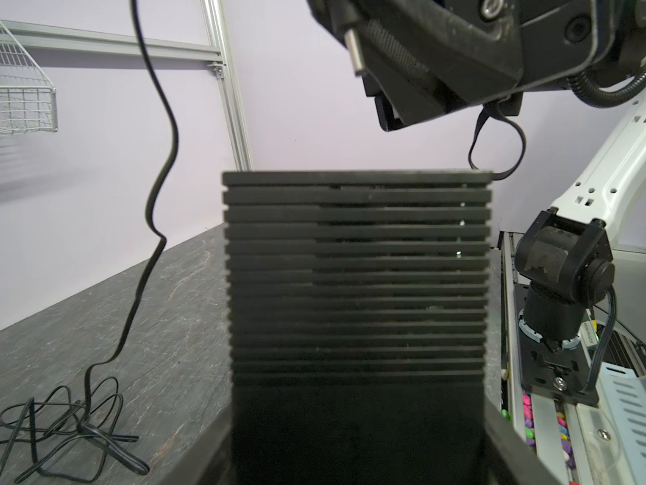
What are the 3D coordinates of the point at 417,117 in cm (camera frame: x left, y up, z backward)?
(-4.3, 5.2, -12.5)

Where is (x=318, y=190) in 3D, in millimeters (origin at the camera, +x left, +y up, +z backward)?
(1, 11, -66)

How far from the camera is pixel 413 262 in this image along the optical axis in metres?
0.065

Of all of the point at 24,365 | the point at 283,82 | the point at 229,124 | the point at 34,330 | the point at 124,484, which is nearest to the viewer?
the point at 124,484

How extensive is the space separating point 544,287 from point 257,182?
0.365 meters

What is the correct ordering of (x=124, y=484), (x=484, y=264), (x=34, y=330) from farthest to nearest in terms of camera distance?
1. (x=34, y=330)
2. (x=124, y=484)
3. (x=484, y=264)

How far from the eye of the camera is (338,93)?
0.697 metres

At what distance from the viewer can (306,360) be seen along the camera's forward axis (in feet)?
0.226

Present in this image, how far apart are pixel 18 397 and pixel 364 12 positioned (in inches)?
20.78

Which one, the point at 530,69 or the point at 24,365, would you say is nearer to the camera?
the point at 530,69

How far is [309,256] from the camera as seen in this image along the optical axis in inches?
2.65

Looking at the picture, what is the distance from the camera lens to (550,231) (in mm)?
296

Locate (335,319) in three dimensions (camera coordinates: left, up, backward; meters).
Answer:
(-0.003, -0.017, -0.068)

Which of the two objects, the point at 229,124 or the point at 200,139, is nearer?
the point at 200,139

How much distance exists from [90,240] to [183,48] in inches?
17.38

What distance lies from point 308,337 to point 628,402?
0.394 m

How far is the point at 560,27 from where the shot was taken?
9.0cm

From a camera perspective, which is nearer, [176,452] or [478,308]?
[478,308]

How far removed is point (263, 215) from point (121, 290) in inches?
24.69

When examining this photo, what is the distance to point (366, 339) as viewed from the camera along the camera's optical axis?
67mm

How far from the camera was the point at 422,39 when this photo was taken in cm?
8.0

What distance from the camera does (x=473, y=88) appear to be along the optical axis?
102mm

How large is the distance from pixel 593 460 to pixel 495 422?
283 mm
